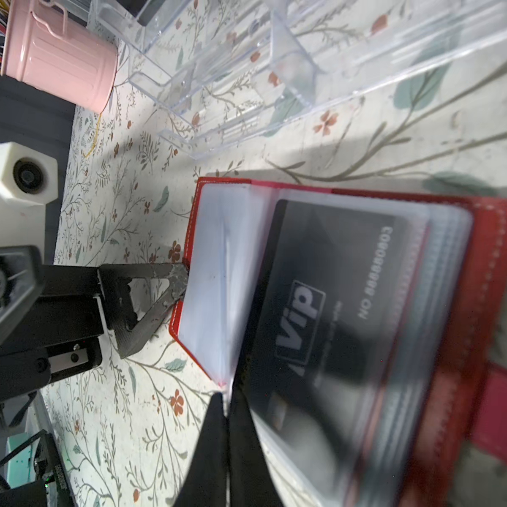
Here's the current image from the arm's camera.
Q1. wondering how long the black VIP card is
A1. 3.2 inches.

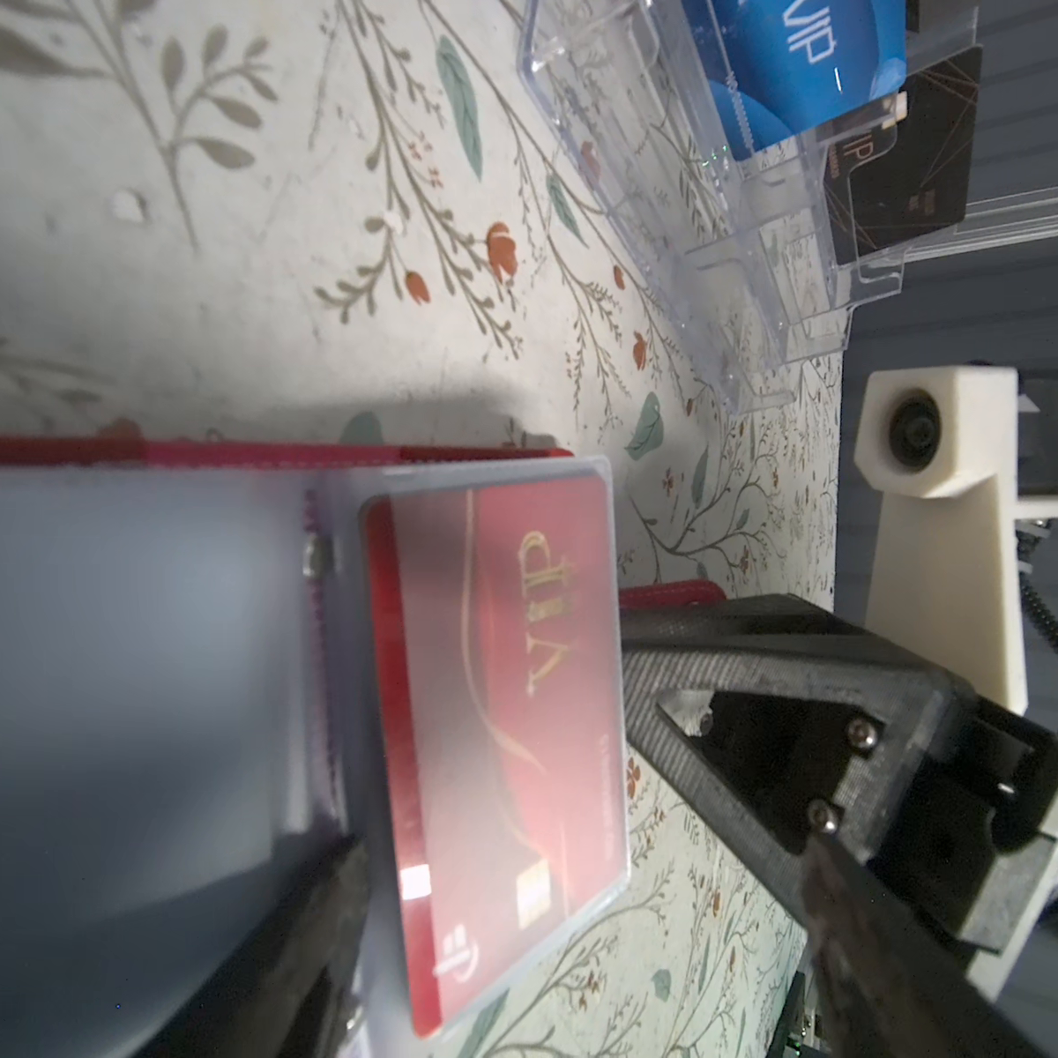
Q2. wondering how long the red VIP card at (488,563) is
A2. 3.3 inches.

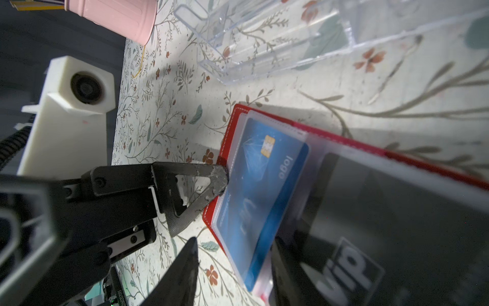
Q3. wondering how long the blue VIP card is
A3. 3.3 inches.

